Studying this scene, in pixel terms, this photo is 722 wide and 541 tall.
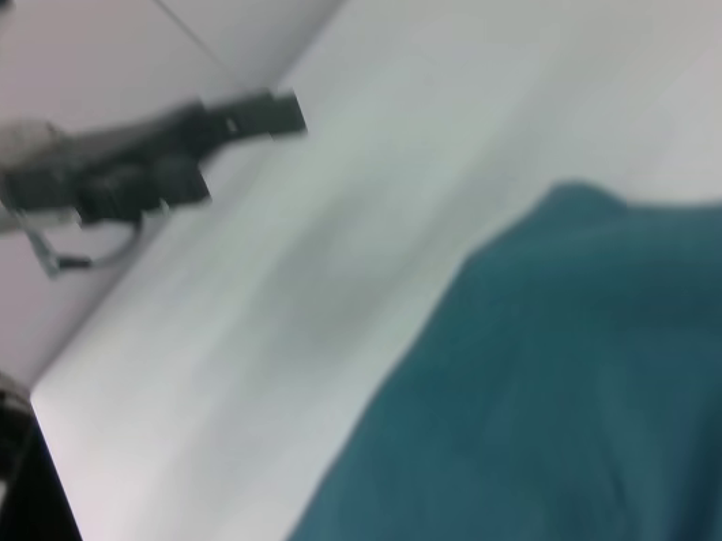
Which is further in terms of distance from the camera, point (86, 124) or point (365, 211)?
point (86, 124)

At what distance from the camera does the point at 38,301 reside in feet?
2.773

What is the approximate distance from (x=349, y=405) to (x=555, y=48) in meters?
0.254

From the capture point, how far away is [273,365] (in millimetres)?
512

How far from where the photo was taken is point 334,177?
2.068ft

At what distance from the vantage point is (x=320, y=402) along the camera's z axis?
0.447 meters

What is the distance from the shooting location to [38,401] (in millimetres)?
796

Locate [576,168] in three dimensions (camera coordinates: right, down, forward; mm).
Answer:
(108, -51, 414)

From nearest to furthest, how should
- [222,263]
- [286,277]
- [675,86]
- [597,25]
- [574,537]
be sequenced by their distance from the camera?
[574,537], [675,86], [597,25], [286,277], [222,263]

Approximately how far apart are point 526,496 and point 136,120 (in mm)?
709

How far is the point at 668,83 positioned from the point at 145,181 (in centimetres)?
26.5

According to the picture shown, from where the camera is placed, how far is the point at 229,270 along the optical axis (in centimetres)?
66.5

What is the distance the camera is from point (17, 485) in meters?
0.759

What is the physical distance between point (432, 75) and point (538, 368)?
0.350m

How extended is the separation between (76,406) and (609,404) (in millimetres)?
545

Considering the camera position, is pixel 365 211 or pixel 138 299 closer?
pixel 365 211

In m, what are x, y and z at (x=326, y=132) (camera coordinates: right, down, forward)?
(-0.029, -0.117, 0.702)

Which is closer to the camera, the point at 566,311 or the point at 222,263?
the point at 566,311

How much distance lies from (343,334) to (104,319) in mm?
419

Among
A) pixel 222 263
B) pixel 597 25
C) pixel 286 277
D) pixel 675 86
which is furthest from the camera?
pixel 222 263

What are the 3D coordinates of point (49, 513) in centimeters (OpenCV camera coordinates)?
(-28.6, 22.4, 76.7)

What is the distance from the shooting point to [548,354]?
1.064 feet

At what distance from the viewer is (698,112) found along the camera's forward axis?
375mm
